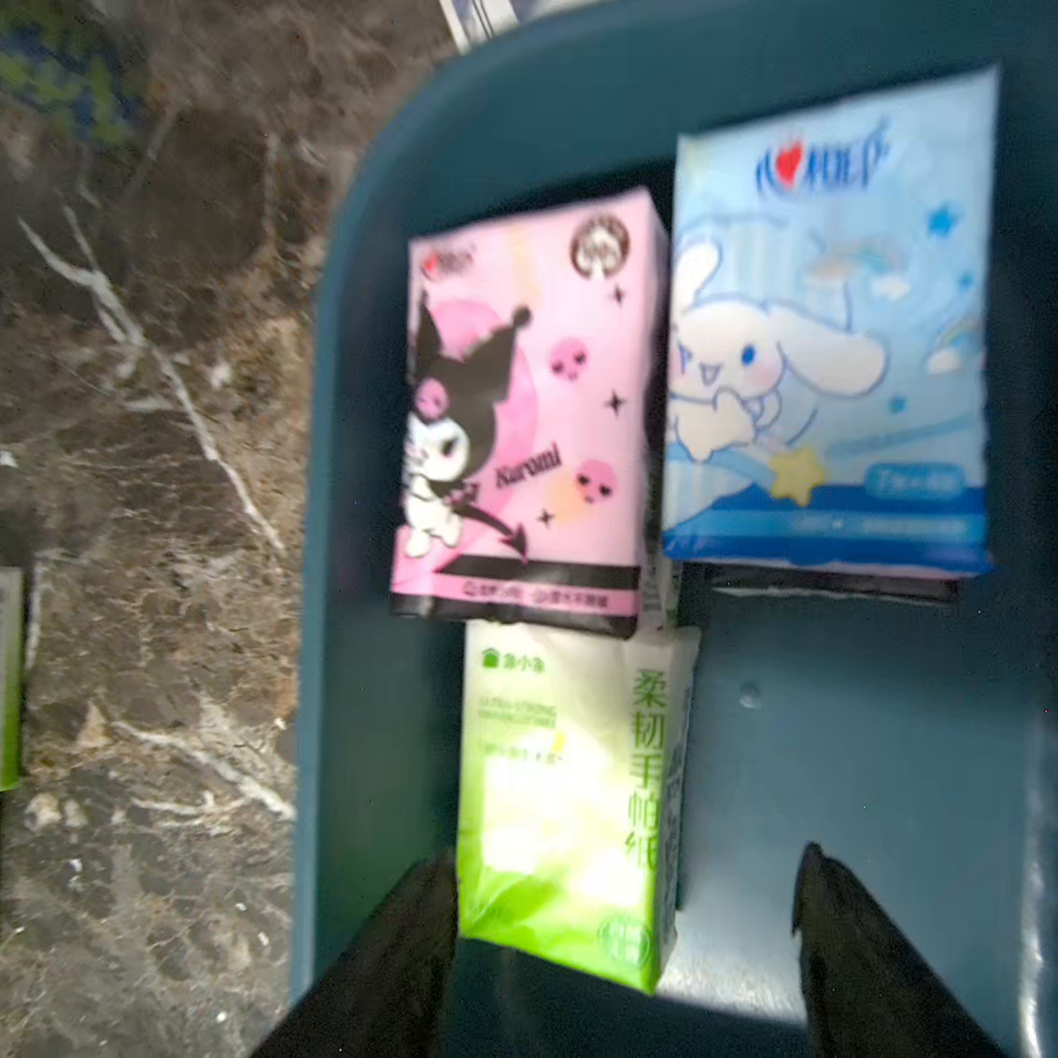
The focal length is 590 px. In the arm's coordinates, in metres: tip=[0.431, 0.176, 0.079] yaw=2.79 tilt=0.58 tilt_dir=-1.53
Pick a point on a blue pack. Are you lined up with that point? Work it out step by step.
Blue pack: at (823, 347)
Going straight down, the gripper lands at: (660, 805)
Offset right in the image ≈ 0.032 m
Offset up in the image ≈ 0.082 m
Image right, in the arm's axes = (cos(yaw), sin(yaw)) = (cos(2.79), sin(2.79)) = (-0.939, 0.344)
Image up, in the arm's axes = (-sin(yaw), cos(yaw)) = (-0.344, -0.939)
Move = offset right × image right + offset up × image up = 0.032 × (-0.939, 0.344) + 0.082 × (-0.344, -0.939) = (-0.058, -0.066) m
Target = tip + move = (0.431, 0.176) + (-0.058, -0.066) = (0.373, 0.110) m
Distance to move = √((-0.058)² + (-0.066)²) = 0.088 m
Lined up (within 0.02 m)? 0.088 ≥ 0.02, so no
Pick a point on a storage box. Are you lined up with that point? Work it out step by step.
Storage box: at (879, 778)
Going straight down, the gripper lands at: (660, 805)
Offset right in the image ≈ 0.049 m
Offset up in the image ≈ 0.001 m
Image right, in the arm's axes = (cos(yaw), sin(yaw)) = (cos(2.79), sin(2.79)) = (-0.939, 0.344)
Image up, in the arm's axes = (-sin(yaw), cos(yaw)) = (-0.344, -0.939)
Move = offset right × image right + offset up × image up = 0.049 × (-0.939, 0.344) + 0.001 × (-0.344, -0.939) = (-0.046, 0.016) m
Target = tip + move = (0.431, 0.176) + (-0.046, 0.016) = (0.385, 0.192) m
Distance to move = √((-0.046)² + 0.016²) = 0.049 m
Lined up (within 0.02 m)? 0.049 ≥ 0.02, so no
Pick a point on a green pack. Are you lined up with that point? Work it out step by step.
Green pack: at (568, 787)
Going straight down, the gripper lands at: (660, 805)
Offset right in the image ≈ -0.022 m
Offset up in the image ≈ 0.002 m
Image right, in the arm's axes = (cos(yaw), sin(yaw)) = (cos(2.79), sin(2.79)) = (-0.939, 0.344)
Image up, in the arm's axes = (-sin(yaw), cos(yaw)) = (-0.344, -0.939)
Move = offset right × image right + offset up × image up = -0.022 × (-0.939, 0.344) + 0.002 × (-0.344, -0.939) = (0.020, -0.009) m
Target = tip + move = (0.431, 0.176) + (0.020, -0.009) = (0.451, 0.167) m
Distance to move = √(0.020² + (-0.009)²) = 0.022 m
Lined up (within 0.02 m)? 0.022 ≥ 0.02, so no
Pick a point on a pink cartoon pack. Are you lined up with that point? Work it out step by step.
Pink cartoon pack: at (523, 412)
Going straight down, the gripper lands at: (660, 805)
Offset right in the image ≈ -0.021 m
Offset up in the image ≈ 0.074 m
Image right, in the arm's axes = (cos(yaw), sin(yaw)) = (cos(2.79), sin(2.79)) = (-0.939, 0.344)
Image up, in the arm's axes = (-sin(yaw), cos(yaw)) = (-0.344, -0.939)
Move = offset right × image right + offset up × image up = -0.021 × (-0.939, 0.344) + 0.074 × (-0.344, -0.939) = (-0.006, -0.077) m
Target = tip + move = (0.431, 0.176) + (-0.006, -0.077) = (0.425, 0.099) m
Distance to move = √((-0.006)² + (-0.077)²) = 0.077 m
Lined up (within 0.02 m)? 0.077 ≥ 0.02, so no
